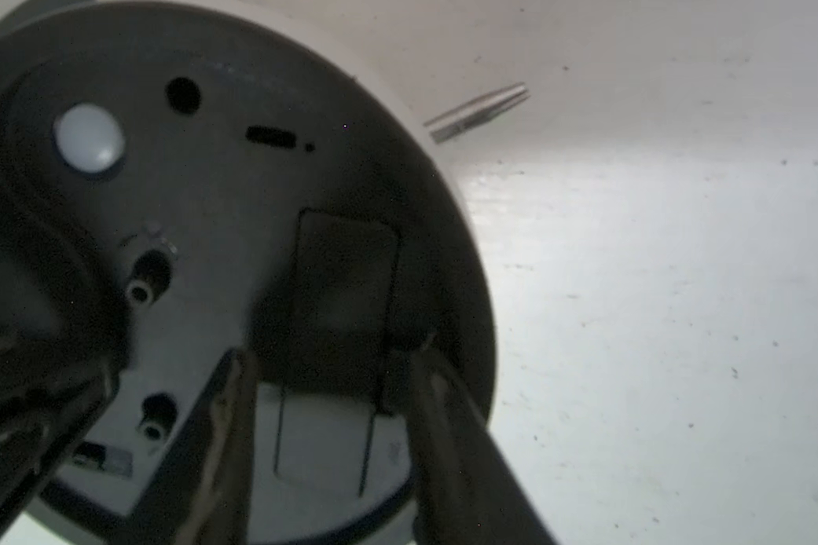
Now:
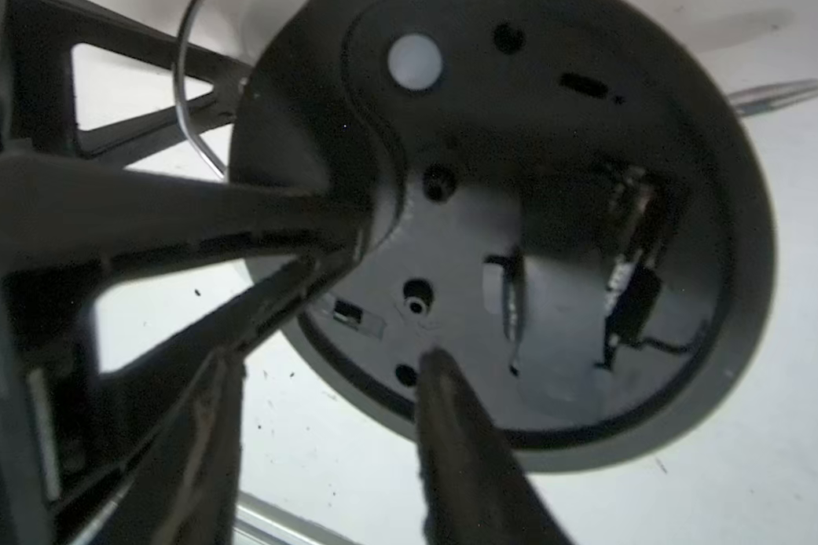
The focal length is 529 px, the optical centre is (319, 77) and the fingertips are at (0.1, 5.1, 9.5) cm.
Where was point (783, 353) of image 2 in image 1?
[617, 383]
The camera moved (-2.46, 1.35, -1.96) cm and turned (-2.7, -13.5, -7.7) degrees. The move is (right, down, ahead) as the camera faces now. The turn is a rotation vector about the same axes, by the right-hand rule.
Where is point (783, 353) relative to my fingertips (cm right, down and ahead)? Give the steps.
Match in image 1: (617, 383)
Lens distortion: small
Without the rotation = (617, 383) rotated by (2.7, 13.5, 7.7) degrees = (744, 450)
Disparity in y = 450 - 353 = 97 px
Pixels from centre = 450 - 77 = 373 px
Depth = (focal length × move down - pixels from centre × move ahead) / disparity = (529 × 1.35 - 373 × (-1.96)) / 97 = (714.15 - (-731.08)) / 97 = 1445.23 / 97 = 14.9 cm
Right of the camera ≈ 13.1 cm
Down from the camera ≈ 7.2 cm
Offset = (right, down, depth) - fingertips = (13.1, 7.2, 14.9) - (0.1, 5.1, 9.5) = (13.0, 2.1, 5.4) cm
Between the fingers? no
